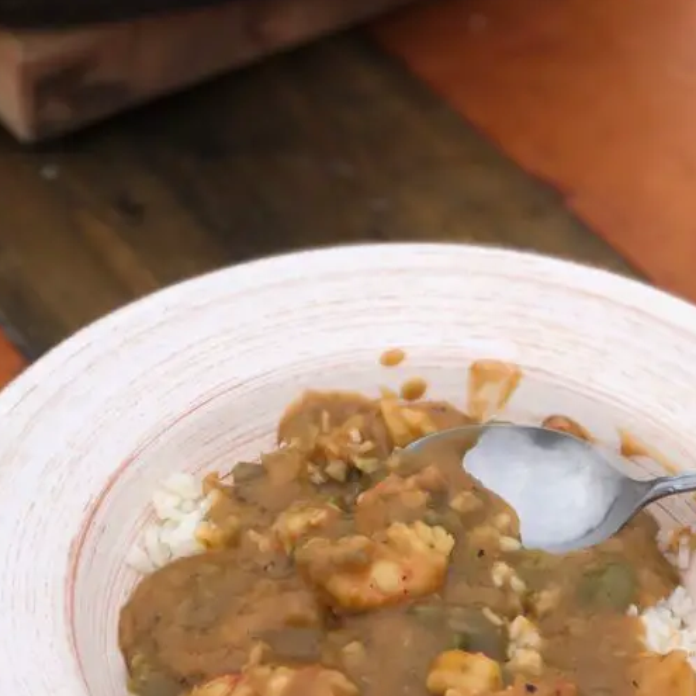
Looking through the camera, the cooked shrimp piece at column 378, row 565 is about sixty centimetres away.
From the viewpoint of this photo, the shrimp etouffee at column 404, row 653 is fifty-nine centimetres away.
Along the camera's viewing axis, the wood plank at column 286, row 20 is eighty-seven centimetres out.
